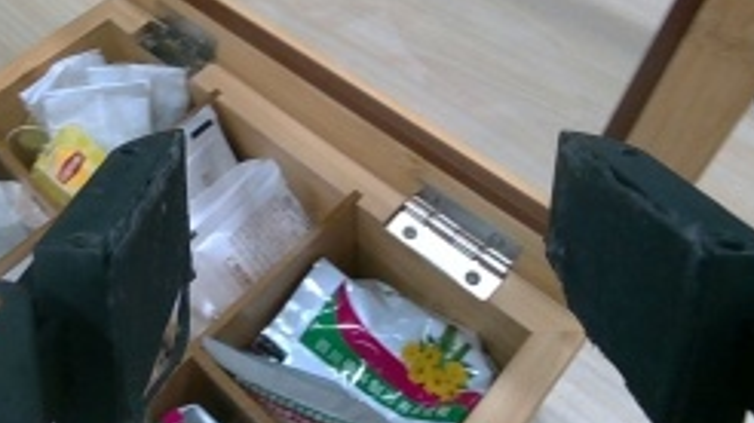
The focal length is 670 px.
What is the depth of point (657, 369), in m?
0.07
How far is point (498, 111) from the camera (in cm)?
19.9
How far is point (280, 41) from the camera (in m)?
0.24
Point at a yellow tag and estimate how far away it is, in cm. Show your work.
Pixel: (72, 157)
Opposite edges: (40, 192), (87, 138)
Size in the image = sqrt((87 - 40)**2 + (192 - 138)**2) = 72 px
True size ~ 2.8 cm
Distance from the camera = focal length * true size / size in the image = 670 * 2.8 / 72 = 26.1 cm
